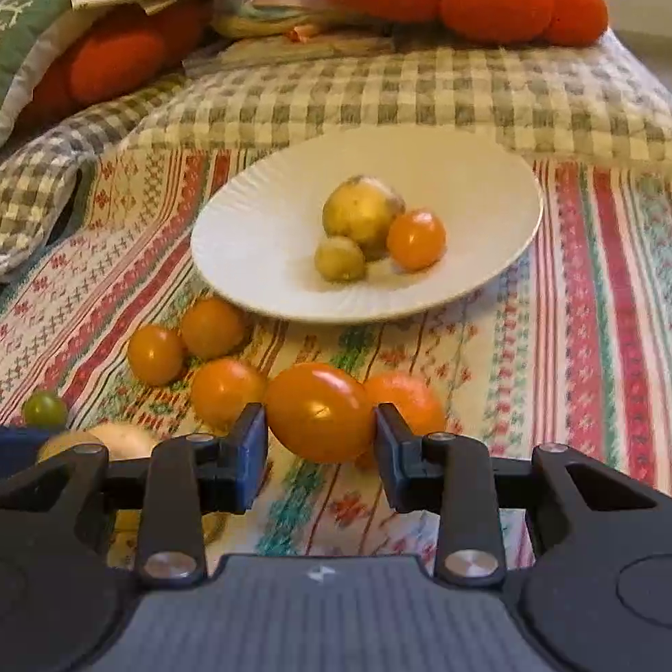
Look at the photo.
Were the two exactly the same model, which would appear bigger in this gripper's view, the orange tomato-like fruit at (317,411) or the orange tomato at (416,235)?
the orange tomato-like fruit
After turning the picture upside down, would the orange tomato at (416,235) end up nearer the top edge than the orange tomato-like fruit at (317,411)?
no
